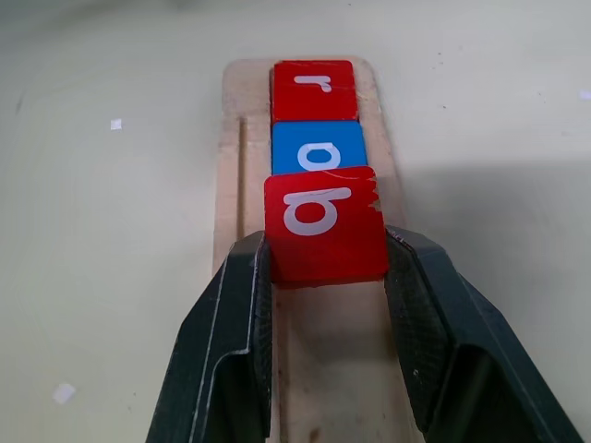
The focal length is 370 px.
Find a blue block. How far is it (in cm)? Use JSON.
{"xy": [305, 147], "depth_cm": 12.5}
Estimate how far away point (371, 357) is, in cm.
9.7
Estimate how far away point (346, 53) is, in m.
0.154
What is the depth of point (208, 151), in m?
0.133
